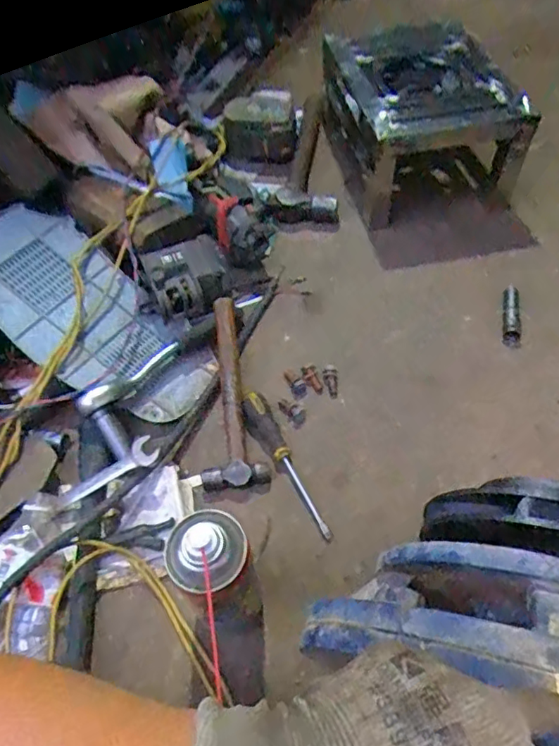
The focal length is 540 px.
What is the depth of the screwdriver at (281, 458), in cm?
59.5
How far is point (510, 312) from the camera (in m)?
0.703
